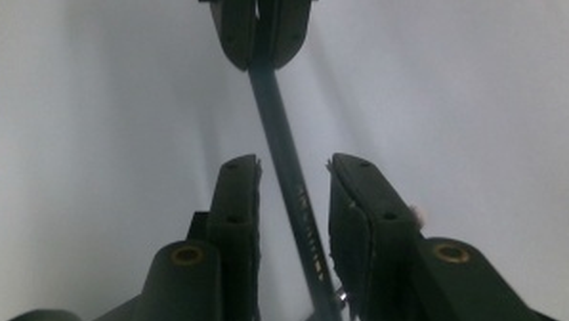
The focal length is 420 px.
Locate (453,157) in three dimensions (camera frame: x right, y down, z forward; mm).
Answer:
(78, -1, 196)

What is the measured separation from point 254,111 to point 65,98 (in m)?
0.092

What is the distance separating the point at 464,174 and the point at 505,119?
37 millimetres

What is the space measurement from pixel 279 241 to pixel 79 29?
14.9 centimetres

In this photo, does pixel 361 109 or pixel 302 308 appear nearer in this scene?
pixel 302 308

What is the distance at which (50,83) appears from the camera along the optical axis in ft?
0.647

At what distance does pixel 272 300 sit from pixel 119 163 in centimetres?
9.1

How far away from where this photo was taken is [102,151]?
0.612ft

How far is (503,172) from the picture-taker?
19.5cm

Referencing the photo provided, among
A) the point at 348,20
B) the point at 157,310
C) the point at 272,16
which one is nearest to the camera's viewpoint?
the point at 157,310

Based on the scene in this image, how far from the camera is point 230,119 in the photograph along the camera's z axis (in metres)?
0.195

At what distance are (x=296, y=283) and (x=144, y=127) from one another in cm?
9.9

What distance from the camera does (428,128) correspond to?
20.0 centimetres

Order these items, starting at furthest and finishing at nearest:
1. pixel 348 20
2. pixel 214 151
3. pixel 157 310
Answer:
pixel 348 20
pixel 214 151
pixel 157 310

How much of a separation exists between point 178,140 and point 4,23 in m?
0.116

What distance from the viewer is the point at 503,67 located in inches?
8.44

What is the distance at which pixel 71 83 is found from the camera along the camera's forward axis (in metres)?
0.198

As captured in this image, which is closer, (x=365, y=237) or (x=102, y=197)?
(x=365, y=237)

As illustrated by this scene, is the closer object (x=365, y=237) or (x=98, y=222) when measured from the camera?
(x=365, y=237)

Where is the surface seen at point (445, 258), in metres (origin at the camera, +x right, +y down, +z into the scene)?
(0.026, 0.016, 0.069)

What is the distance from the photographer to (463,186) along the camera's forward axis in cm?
19.1

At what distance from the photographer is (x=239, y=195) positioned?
0.086 m

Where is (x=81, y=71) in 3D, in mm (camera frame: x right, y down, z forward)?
(-101, -44, 200)
